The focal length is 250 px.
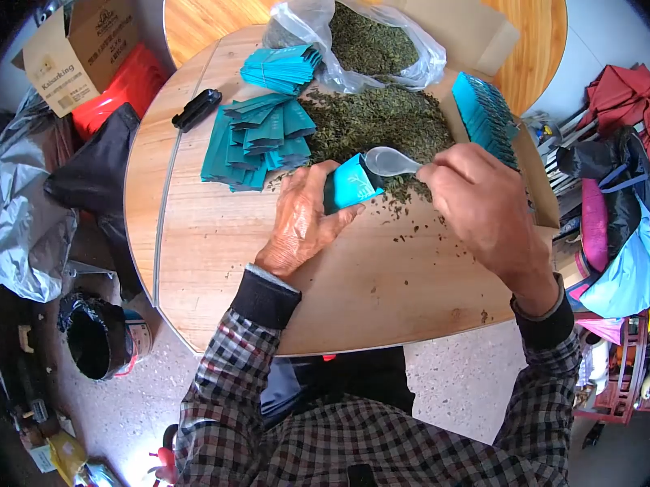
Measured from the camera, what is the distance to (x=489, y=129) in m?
0.34

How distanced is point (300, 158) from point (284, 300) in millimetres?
218

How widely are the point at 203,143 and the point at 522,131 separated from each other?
789 mm

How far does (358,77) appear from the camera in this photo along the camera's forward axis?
37.9 centimetres

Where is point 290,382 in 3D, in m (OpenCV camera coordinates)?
(-0.070, 0.270, 0.432)

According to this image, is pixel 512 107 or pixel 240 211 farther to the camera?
pixel 512 107

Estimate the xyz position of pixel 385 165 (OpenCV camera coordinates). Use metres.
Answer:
(0.069, -0.090, 0.274)

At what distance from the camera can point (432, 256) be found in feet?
1.34

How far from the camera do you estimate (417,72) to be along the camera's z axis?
0.46 m

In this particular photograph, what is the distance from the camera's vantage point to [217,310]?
1.108 ft

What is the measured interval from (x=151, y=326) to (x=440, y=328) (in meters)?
1.21

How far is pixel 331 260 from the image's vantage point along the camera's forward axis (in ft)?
1.25

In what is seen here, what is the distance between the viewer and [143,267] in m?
0.37

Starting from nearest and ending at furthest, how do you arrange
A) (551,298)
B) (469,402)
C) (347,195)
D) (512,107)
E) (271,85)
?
(551,298) → (347,195) → (271,85) → (512,107) → (469,402)

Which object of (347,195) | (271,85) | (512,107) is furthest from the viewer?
(512,107)

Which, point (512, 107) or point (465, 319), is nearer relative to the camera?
point (465, 319)

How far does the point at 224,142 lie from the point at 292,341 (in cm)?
32.8

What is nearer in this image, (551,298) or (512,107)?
(551,298)

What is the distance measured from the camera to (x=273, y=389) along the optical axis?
426 millimetres

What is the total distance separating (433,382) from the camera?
1073mm

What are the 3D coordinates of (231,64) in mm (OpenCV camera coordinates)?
(-228, -433, 458)

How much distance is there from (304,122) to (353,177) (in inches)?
6.51

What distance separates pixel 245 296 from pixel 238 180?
17.2 cm
